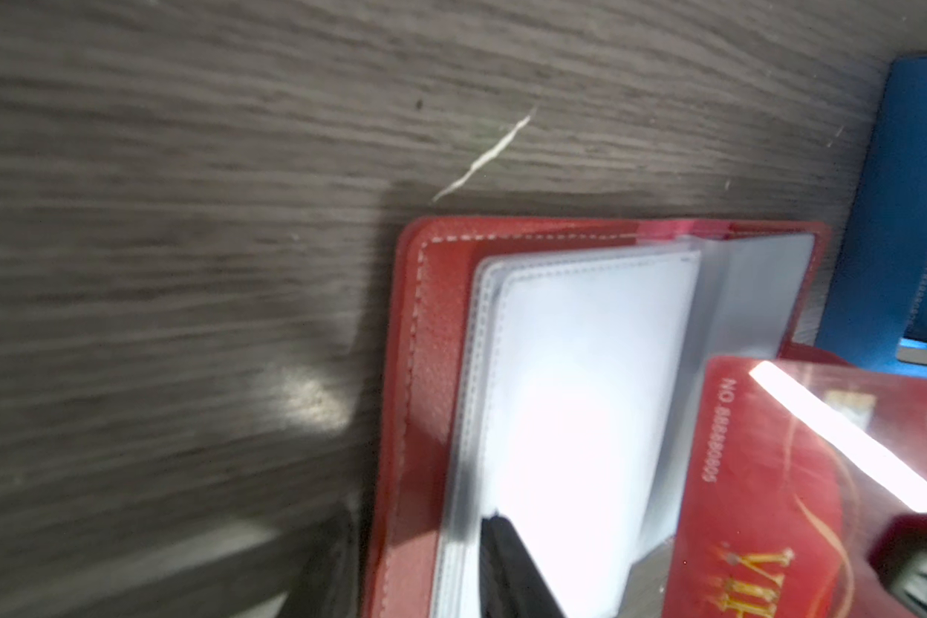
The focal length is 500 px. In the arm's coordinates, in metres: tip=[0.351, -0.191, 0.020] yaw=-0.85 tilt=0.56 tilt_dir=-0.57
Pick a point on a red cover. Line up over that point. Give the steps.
Red cover: pixel (443, 249)
Spot straight below the gripper: (398, 552)
Offset right in the image: about 0.009 m
Offset up in the image: about 0.054 m
Image right, in the arm's axes = (cos(yaw), sin(yaw)) = (cos(-0.85), sin(-0.85)) = (0.660, -0.751)
Image up, in the arm's axes = (-sin(yaw), cos(yaw)) = (0.751, 0.660)
Move = offset right * image right + offset up * image up = 0.009 * (0.660, -0.751) + 0.054 * (0.751, 0.660) = (0.046, 0.029) m
Target = tip + move = (0.351, -0.191) + (0.046, 0.029) = (0.397, -0.162) m
Length of the move = sqrt(0.046^2 + 0.029^2) = 0.054 m
Lined up to begin with (within 0.02 m)? 0.054 >= 0.02, so no
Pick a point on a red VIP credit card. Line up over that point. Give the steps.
Red VIP credit card: pixel (829, 449)
Spot straight below the gripper: (398, 552)
Offset right in the image: about 0.088 m
Offset up in the image: about 0.009 m
Image right, in the arm's axes = (cos(yaw), sin(yaw)) = (cos(-0.85), sin(-0.85)) = (0.660, -0.751)
Image up, in the arm's axes = (-sin(yaw), cos(yaw)) = (0.751, 0.660)
Move = offset right * image right + offset up * image up = 0.088 * (0.660, -0.751) + 0.009 * (0.751, 0.660) = (0.065, -0.060) m
Target = tip + move = (0.351, -0.191) + (0.065, -0.060) = (0.416, -0.251) m
Length of the move = sqrt(0.065^2 + (-0.060)^2) = 0.088 m
Lined up to begin with (within 0.02 m)? 0.088 >= 0.02, so no
